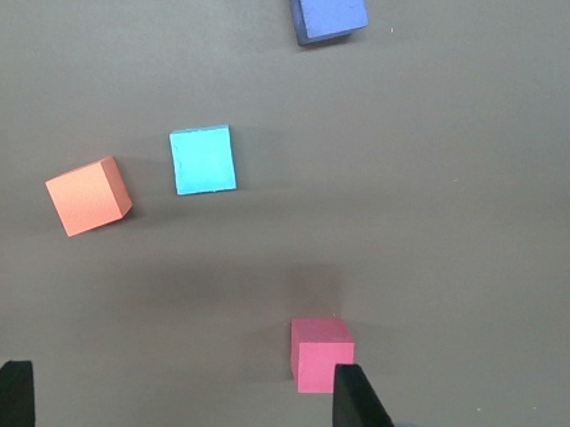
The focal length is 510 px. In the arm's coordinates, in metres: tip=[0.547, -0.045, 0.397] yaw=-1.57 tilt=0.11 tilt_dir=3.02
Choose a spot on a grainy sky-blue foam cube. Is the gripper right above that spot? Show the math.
Grainy sky-blue foam cube: pixel (204, 163)
Where the gripper would land: (212, 177)
Offset right in the picture ≈ -0.007 m
Offset up in the picture ≈ 0.014 m
Picture right, in the arm's axes = (cos(yaw), sin(yaw)) = (cos(-1.57), sin(-1.57)) = (0.001, -1.000)
Picture up, in the arm's axes = (-sin(yaw), cos(yaw)) = (1.000, 0.001)
Move = offset right × picture right + offset up × picture up = -0.007 × (0.001, -1.000) + 0.014 × (1.000, 0.001) = (0.014, 0.007) m
Goal = tip + move = (0.547, -0.045) + (0.014, 0.007) = (0.561, -0.038) m
Length of the move = √(0.014² + 0.007²) = 0.016 m
Lined up (within 0.02 m)? 0.016 < 0.02, so yes
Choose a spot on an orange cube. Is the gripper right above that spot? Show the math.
Orange cube: pixel (89, 196)
Where the gripper would land: (212, 177)
Offset right in the picture ≈ -0.120 m
Offset up in the picture ≈ -0.015 m
Picture right, in the arm's axes = (cos(yaw), sin(yaw)) = (cos(-1.57), sin(-1.57)) = (0.001, -1.000)
Picture up, in the arm's axes = (-sin(yaw), cos(yaw)) = (1.000, 0.001)
Move = offset right × picture right + offset up × picture up = -0.120 × (0.001, -1.000) + (-0.015) × (1.000, 0.001) = (-0.015, 0.120) m
Goal = tip + move = (0.547, -0.045) + (-0.015, 0.120) = (0.532, 0.075) m
Length of the move = √((-0.015)² + 0.120²) = 0.121 m
Lined up (within 0.02 m)? 0.121 ≥ 0.02, so no
